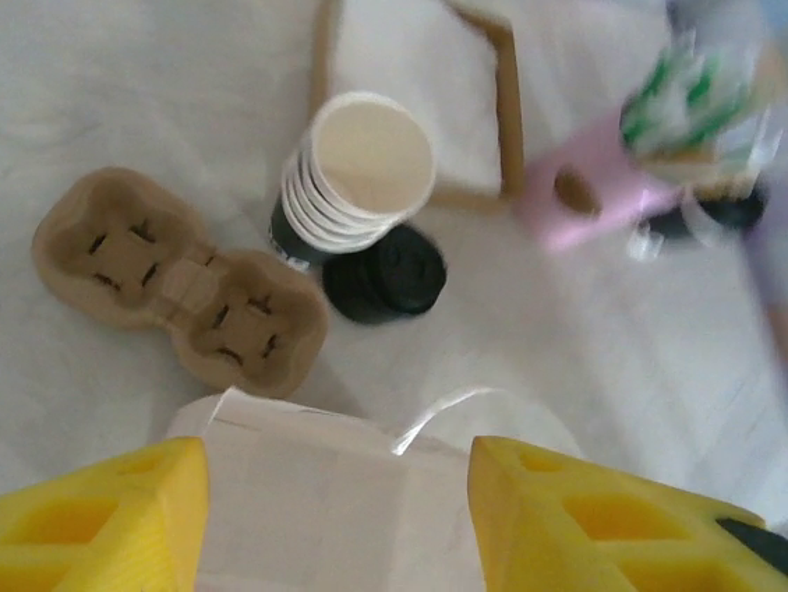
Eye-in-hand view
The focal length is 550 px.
Lateral offset direction of the takeout coffee at (384,275) relative to the TCP: left or right? Reply in plain English. Answer: Should be right.
What distance along the pointing axis separates the jaws from the takeout coffee at (384,275)? Reply in plain English. Answer: Roughly 33.1 centimetres.
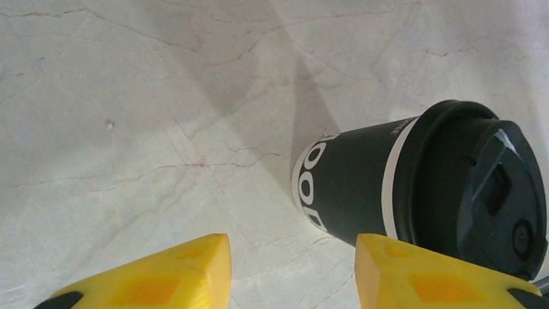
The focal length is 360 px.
Lateral offset direction of the takeout coffee at (420,189) relative to the TCP: left or right? Reply in plain English. Answer: Should be right.
What distance along the pointing axis separates the jaws from the takeout coffee at (420,189)? Reply in plain English. Answer: Roughly 4.9 centimetres.
